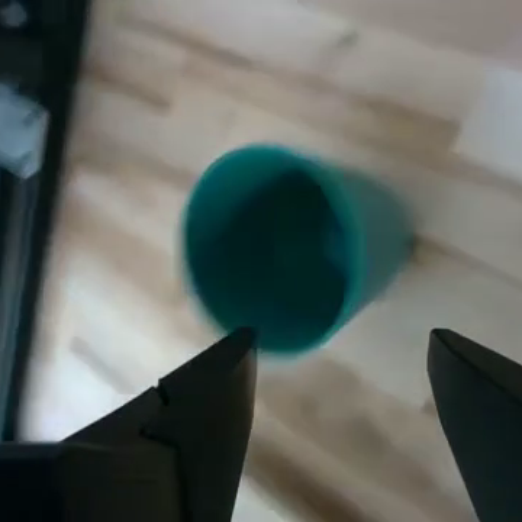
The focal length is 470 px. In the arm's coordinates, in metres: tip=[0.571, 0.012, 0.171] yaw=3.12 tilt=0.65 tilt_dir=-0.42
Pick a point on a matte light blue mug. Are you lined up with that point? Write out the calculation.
Matte light blue mug: pixel (295, 247)
Going straight down, the gripper lands at: (496, 275)
Error right in the picture ≈ -0.099 m
Error up in the picture ≈ 0.012 m
Picture right, in the arm's axes = (cos(yaw), sin(yaw)) = (cos(3.12), sin(3.12)) = (-1.000, 0.022)
Picture up, in the arm's axes = (-sin(yaw), cos(yaw)) = (-0.022, -1.000)
Move = error right * picture right + error up * picture up = -0.099 * (-1.000, 0.022) + 0.012 * (-0.022, -1.000) = (0.099, -0.014) m
New position = tip + move = (0.571, 0.012) + (0.099, -0.014) = (0.670, -0.002) m
Length of the move = sqrt(0.099^2 + (-0.014)^2) = 0.100 m
Lined up (within 0.02 m)? 0.100 >= 0.02, so no
